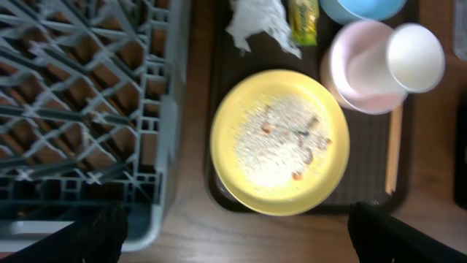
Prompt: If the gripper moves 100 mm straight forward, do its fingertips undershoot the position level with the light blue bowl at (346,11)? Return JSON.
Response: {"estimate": true}

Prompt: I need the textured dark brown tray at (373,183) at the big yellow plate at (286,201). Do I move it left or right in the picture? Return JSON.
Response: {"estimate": "left"}

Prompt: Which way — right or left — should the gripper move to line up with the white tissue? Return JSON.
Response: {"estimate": "right"}

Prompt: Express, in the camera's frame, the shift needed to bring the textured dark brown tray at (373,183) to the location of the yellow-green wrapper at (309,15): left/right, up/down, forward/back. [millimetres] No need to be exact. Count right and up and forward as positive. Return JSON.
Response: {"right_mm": -105, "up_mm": 234, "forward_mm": -29}

